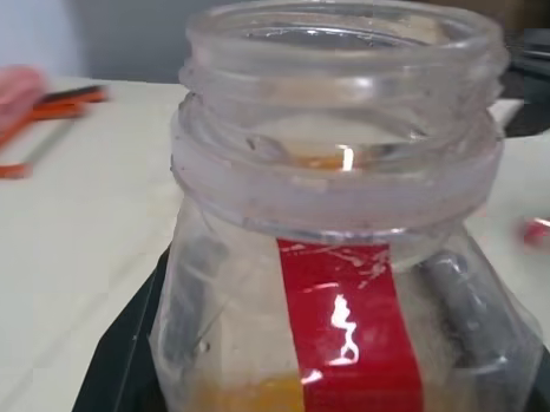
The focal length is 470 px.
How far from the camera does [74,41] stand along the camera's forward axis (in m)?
0.791

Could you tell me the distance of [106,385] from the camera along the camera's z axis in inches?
2.40

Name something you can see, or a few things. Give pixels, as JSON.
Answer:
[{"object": "bottle", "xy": [342, 270]}]

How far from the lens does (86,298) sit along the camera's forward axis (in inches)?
11.91

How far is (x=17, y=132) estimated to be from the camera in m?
0.539

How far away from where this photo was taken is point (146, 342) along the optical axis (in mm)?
65

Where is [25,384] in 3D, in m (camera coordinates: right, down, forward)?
(-0.135, 0.096, 0.246)

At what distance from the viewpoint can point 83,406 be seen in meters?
0.060

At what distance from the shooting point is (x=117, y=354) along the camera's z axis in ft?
0.212

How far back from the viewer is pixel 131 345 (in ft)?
0.215
